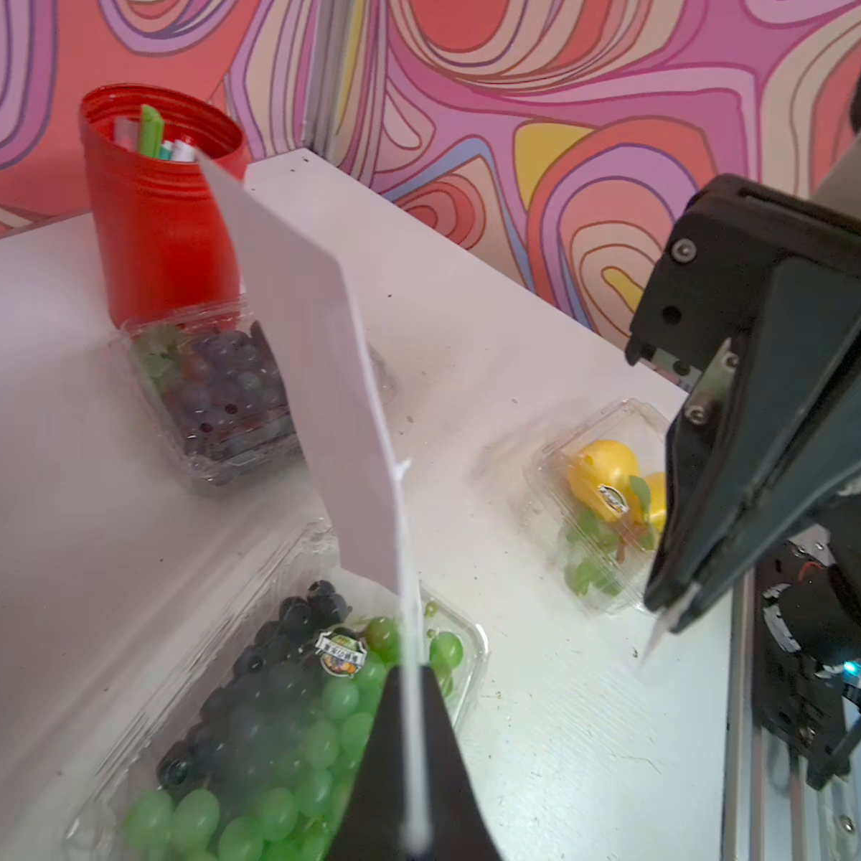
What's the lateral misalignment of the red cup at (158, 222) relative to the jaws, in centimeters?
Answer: Left by 17.2cm.
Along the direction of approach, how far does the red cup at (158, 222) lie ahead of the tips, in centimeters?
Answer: About 29.3cm.
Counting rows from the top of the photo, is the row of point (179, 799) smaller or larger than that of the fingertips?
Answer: Larger.
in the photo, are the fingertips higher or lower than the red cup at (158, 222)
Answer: Lower.
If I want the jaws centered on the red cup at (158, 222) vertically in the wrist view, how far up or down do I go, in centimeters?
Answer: Up by 5.3cm.
